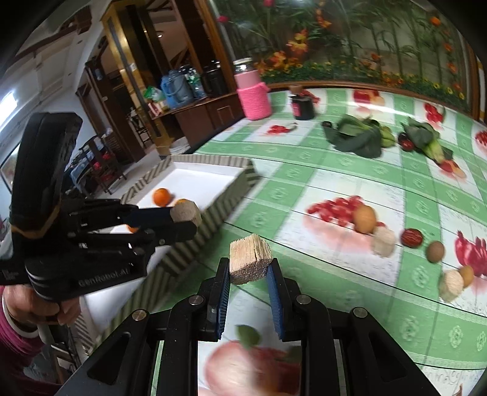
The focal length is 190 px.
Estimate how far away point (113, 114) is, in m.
2.475
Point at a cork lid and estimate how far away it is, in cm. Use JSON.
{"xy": [296, 89], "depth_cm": 36.5}
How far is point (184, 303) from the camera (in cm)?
7.5
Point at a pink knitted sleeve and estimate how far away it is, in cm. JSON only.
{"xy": [253, 91], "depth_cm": 42.0}
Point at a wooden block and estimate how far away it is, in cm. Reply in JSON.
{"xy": [250, 259], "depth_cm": 10.5}
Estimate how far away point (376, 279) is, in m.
0.133
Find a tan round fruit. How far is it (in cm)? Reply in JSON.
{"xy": [364, 218], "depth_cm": 15.7}
